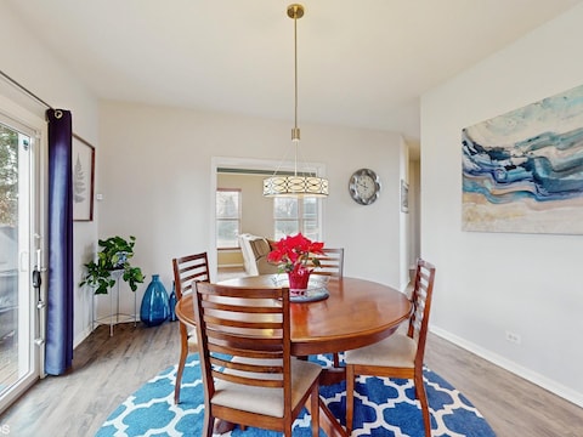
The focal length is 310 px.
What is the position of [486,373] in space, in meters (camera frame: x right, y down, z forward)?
(1.55, 1.23, 2.45)

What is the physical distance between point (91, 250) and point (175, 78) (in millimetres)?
2061

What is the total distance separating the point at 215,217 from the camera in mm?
4041

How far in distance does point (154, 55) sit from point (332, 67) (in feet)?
5.02

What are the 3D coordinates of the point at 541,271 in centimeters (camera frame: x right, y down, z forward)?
(185, 39, 227)

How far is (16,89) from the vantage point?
214cm

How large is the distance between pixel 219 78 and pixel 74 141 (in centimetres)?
149

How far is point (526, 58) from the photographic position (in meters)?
2.36

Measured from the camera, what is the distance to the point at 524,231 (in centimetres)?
236

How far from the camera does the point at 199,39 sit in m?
2.44

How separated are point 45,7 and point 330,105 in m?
2.68

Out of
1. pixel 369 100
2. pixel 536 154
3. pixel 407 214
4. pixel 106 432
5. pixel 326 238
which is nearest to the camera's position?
pixel 106 432

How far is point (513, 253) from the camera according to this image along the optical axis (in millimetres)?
2482

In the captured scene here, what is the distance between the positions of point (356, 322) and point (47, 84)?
294 cm

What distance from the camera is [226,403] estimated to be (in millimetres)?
1405

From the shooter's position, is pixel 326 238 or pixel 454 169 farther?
pixel 326 238

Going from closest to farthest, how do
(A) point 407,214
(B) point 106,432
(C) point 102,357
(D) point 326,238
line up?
(B) point 106,432 < (C) point 102,357 < (D) point 326,238 < (A) point 407,214

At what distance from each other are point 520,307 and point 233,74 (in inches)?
126

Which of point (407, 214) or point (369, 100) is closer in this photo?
point (369, 100)

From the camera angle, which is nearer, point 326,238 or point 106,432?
point 106,432

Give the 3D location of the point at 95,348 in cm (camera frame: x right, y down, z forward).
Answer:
(-185, 123, 304)

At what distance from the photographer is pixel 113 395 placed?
7.35 feet

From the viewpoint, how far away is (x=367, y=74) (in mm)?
2999
